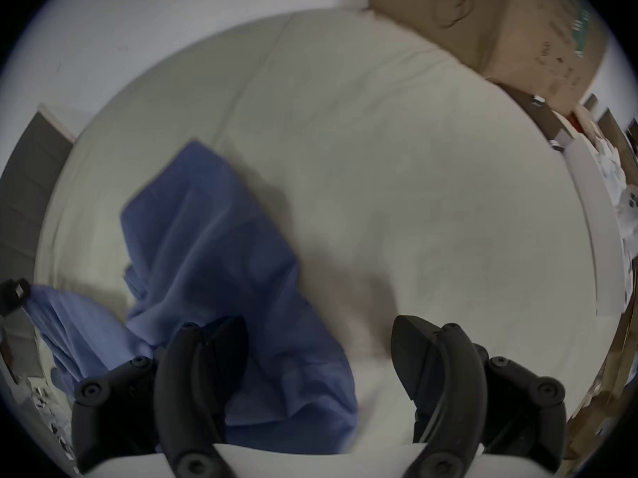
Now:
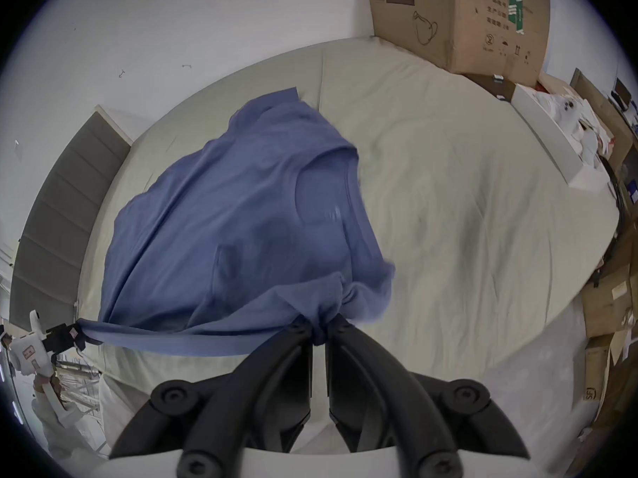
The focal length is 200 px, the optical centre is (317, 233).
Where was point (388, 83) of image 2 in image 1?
[380, 81]
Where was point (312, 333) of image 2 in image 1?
on the gripper
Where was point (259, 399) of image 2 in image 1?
on the gripper
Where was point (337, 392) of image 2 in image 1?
on the gripper
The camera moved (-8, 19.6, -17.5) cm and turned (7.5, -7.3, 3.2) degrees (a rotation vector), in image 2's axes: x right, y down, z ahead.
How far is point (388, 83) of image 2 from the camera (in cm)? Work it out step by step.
Same point in image 1: (380, 81)
Lens distortion: too large to triangulate
Estimated depth ≈ 35.7 cm
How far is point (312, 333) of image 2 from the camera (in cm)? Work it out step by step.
Same point in image 1: it moves with the camera, so can't triangulate
Estimated depth ≈ 8.8 cm
